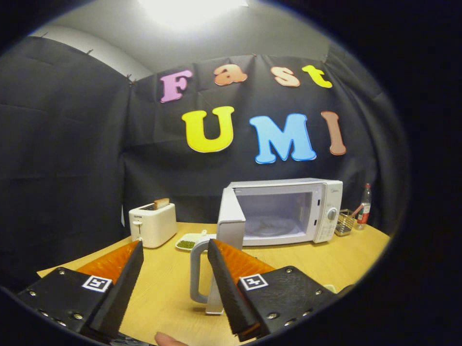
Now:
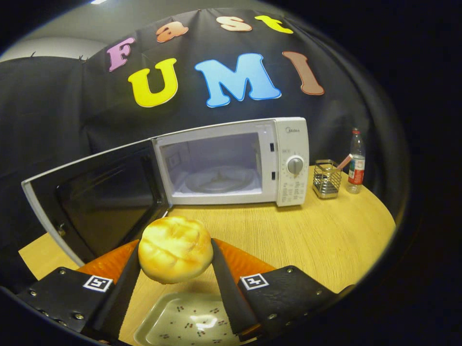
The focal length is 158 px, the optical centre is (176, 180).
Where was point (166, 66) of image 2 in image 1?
[223, 113]
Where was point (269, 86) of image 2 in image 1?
[308, 148]
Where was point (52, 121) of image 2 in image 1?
[93, 137]
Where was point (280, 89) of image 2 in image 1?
[315, 152]
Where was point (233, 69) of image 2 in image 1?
[282, 129]
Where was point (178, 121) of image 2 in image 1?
[226, 170]
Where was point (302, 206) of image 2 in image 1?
[329, 241]
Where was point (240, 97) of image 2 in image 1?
[284, 157]
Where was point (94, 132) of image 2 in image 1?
[132, 163]
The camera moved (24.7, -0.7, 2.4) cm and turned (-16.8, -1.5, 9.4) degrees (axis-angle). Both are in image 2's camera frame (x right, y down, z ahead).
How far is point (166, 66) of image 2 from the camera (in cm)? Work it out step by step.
In image 1: (223, 113)
Lens distortion: too large to triangulate
Depth by eye ≈ 62.4 cm
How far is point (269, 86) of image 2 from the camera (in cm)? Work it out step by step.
In image 1: (308, 148)
Lens distortion: too large to triangulate
Depth by eye ≈ 47.2 cm
